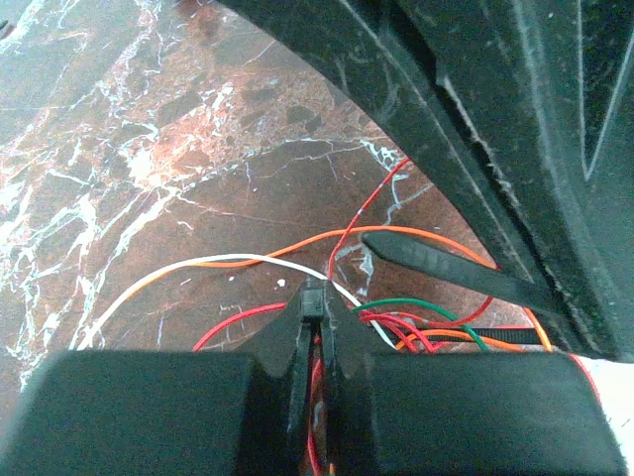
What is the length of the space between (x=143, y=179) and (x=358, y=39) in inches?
7.36

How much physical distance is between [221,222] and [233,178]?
0.026 meters

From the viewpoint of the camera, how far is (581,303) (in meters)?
0.068

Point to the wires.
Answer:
(396, 332)

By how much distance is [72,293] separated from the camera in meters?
0.196

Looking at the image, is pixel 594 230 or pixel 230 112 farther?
pixel 230 112

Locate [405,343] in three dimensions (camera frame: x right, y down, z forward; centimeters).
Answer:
(3.3, 3.9, 14.5)

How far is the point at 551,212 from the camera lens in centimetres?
6.3

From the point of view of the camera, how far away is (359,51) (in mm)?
69

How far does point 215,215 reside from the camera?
0.197 metres

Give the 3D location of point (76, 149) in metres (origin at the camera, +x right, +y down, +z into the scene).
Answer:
(-0.156, -0.058, 0.249)

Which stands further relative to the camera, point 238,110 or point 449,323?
point 238,110

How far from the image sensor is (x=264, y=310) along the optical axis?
167 millimetres

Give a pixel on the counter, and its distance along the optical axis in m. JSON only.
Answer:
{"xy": [150, 149], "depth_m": 0.232}

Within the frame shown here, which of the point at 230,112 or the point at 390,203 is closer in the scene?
the point at 390,203

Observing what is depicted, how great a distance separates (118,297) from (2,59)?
284 millimetres

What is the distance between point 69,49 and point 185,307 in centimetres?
26.7

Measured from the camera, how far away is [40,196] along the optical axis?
0.772 feet

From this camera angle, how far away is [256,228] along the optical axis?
0.617ft
